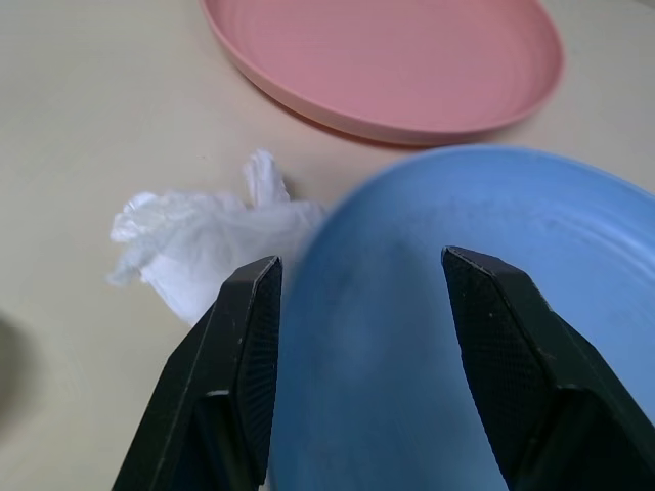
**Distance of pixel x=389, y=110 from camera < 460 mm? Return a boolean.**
true

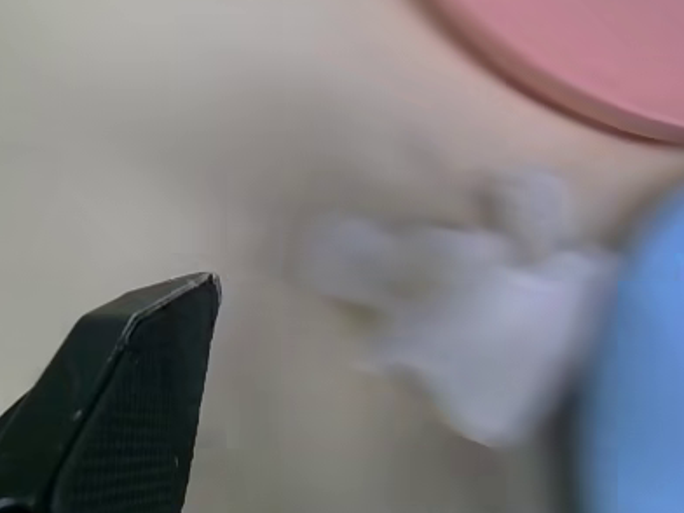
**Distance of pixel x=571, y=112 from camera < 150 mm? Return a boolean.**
false

